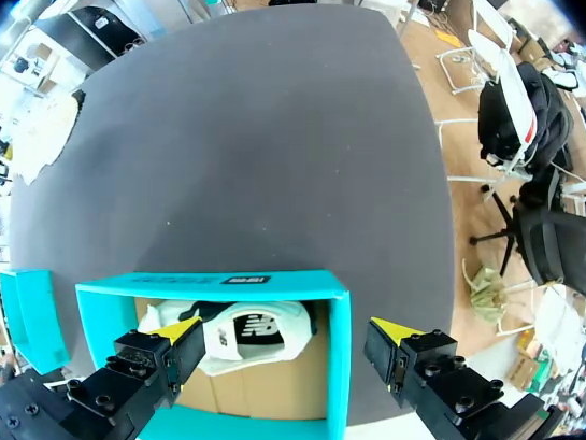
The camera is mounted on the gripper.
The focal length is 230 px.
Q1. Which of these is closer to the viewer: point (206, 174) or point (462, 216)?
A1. point (206, 174)

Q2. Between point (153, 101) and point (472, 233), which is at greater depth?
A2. point (472, 233)

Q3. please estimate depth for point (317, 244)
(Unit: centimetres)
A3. 33.8 cm

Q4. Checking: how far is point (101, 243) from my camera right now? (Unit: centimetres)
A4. 35.6 cm

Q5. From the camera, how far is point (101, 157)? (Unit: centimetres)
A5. 37.5 cm

